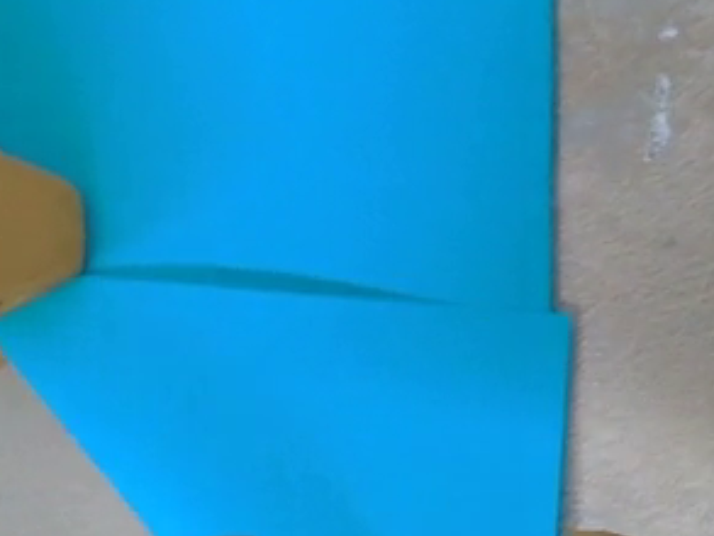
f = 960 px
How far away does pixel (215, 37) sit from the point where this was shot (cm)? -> 16.6cm
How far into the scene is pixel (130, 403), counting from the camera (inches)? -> 6.4in
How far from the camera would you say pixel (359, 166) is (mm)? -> 156mm
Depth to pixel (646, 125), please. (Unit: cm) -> 13.6cm
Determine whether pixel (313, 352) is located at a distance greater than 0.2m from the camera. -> no
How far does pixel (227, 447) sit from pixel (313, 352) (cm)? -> 2.2cm
